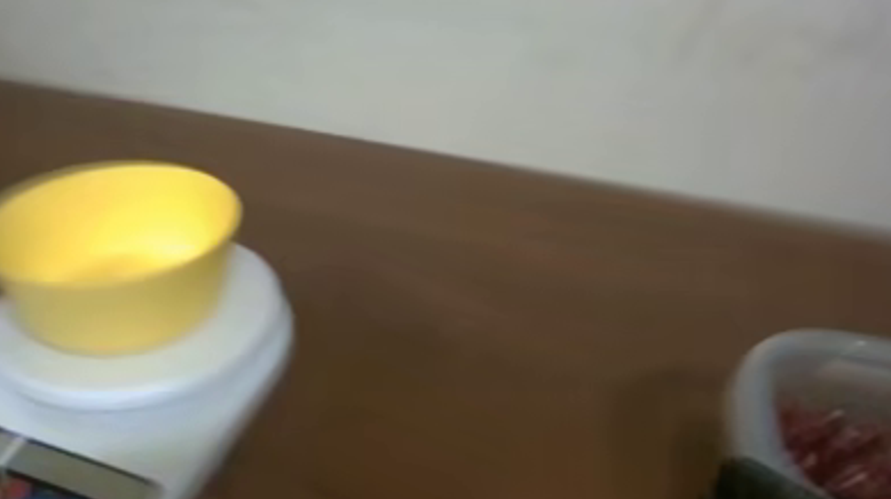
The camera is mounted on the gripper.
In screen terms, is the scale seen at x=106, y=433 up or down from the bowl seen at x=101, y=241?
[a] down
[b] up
[a] down
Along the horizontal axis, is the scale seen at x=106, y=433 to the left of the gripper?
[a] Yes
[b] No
[a] Yes
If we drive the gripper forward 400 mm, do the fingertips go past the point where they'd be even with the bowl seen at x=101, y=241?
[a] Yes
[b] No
[a] Yes
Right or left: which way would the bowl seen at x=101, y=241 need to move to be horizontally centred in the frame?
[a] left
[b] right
[b] right
